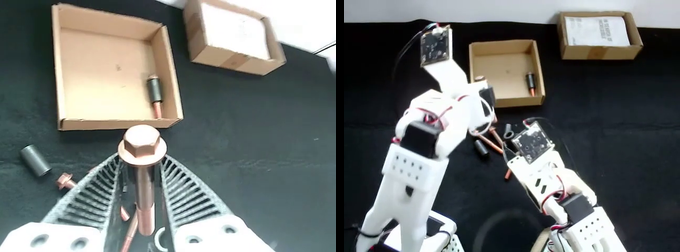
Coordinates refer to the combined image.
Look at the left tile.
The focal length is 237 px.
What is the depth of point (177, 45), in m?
0.407
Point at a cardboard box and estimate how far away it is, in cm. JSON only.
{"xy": [113, 124], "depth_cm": 28.5}
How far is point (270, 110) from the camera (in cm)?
47.6
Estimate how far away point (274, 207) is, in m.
0.406
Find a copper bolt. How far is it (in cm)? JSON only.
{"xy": [142, 183], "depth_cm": 12.0}
